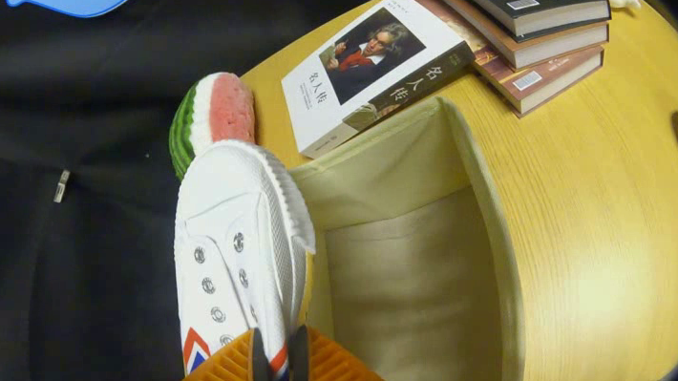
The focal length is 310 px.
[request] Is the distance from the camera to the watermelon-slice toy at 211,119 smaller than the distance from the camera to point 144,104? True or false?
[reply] True
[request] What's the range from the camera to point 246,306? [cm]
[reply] 12.8 centimeters
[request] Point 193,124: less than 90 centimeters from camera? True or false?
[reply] True
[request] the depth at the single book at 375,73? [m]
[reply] 0.366 meters
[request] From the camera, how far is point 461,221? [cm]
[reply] 31.0 centimeters
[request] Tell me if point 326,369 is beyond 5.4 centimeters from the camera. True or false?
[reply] True
